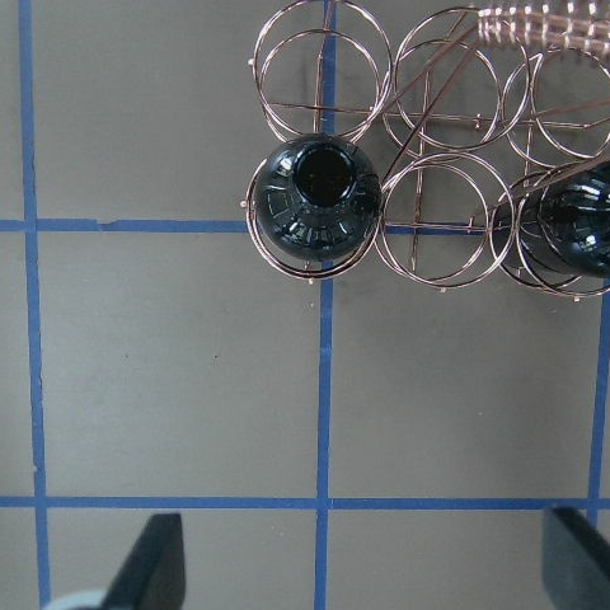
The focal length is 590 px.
How far in front of the tool tip does the bottle seen at <331, 209> sit along the gripper's axis, ignoring sideways offset?
a: 11 centimeters b: 6 centimeters c: 45 centimeters d: 23 centimeters
a: 11 centimeters
vertical distance from gripper axis to the bottle seen at <331, 209> (tool frame)?
a: down 9 centimeters b: up 9 centimeters
b: up 9 centimeters
